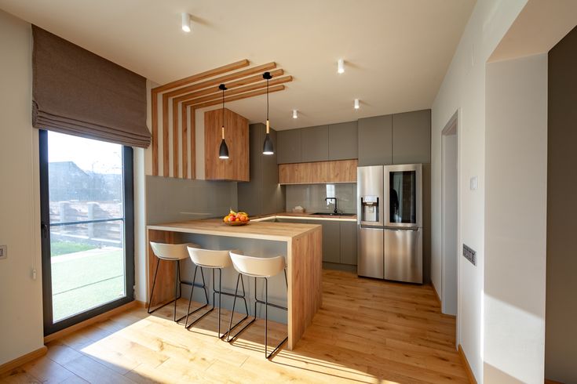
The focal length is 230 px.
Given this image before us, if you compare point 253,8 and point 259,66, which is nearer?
point 253,8

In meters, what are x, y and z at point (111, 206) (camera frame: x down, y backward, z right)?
(0.16, -2.62, -2.00)

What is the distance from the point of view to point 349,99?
10.5 feet

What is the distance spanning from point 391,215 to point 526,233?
2.19 meters

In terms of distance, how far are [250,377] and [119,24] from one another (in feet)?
9.28

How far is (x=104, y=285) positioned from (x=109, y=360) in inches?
38.0

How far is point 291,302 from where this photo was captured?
2008 mm

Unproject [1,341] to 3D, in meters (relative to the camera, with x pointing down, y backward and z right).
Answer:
(1.11, -1.73, -2.14)

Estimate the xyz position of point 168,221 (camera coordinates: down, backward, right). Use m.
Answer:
(0.39, -3.03, -1.57)

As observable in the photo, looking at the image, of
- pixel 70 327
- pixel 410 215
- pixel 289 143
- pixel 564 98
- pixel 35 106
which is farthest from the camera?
pixel 289 143

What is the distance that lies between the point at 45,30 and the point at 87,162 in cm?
114

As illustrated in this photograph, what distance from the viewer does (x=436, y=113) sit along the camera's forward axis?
3.07 meters

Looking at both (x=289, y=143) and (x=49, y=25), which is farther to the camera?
(x=289, y=143)

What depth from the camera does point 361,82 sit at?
2.71 m

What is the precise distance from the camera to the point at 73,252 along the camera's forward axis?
229cm

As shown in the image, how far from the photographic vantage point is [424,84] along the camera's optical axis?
8.96 feet

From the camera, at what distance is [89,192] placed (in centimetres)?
241

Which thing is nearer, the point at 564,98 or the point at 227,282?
the point at 564,98

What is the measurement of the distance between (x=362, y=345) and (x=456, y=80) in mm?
2516

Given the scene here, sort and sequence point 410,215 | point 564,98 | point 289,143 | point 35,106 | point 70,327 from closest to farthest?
point 564,98 → point 35,106 → point 70,327 → point 410,215 → point 289,143

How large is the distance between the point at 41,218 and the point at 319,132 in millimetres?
3946

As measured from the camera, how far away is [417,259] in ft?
11.2

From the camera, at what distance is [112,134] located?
2387 millimetres
